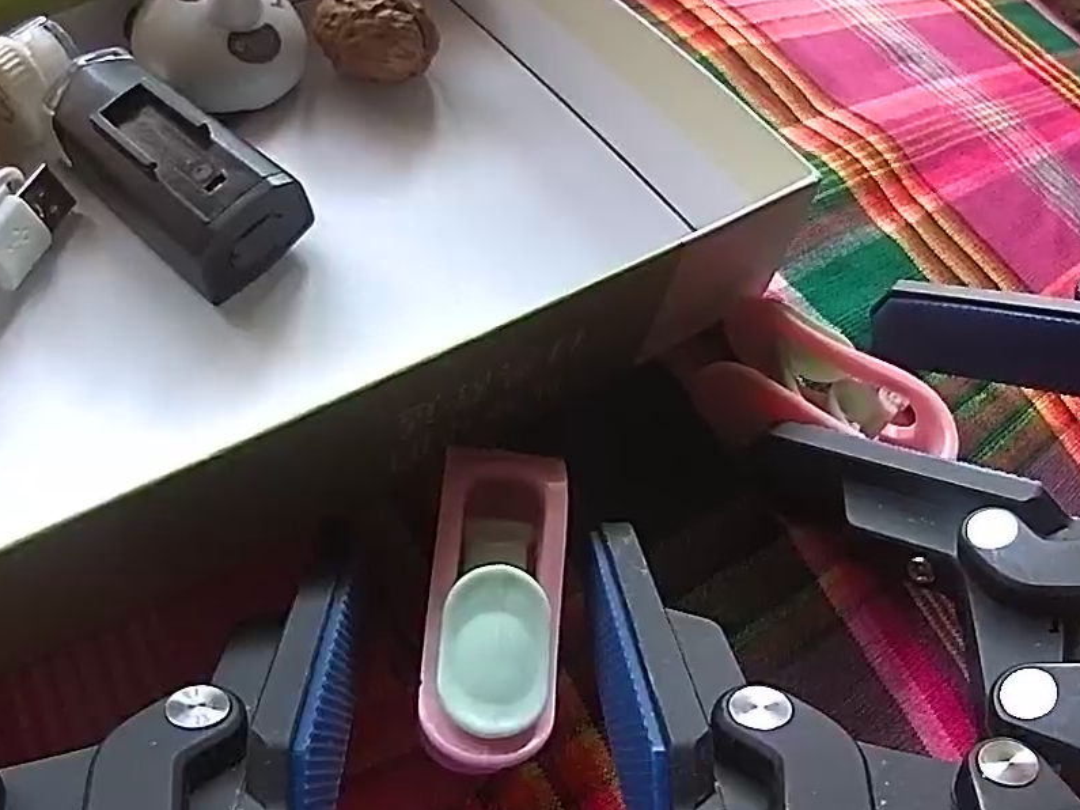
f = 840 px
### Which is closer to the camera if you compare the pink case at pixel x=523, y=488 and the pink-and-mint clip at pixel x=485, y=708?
the pink-and-mint clip

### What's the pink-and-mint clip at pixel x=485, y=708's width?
0.017 m

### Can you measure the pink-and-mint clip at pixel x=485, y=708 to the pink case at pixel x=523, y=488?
0.033 m

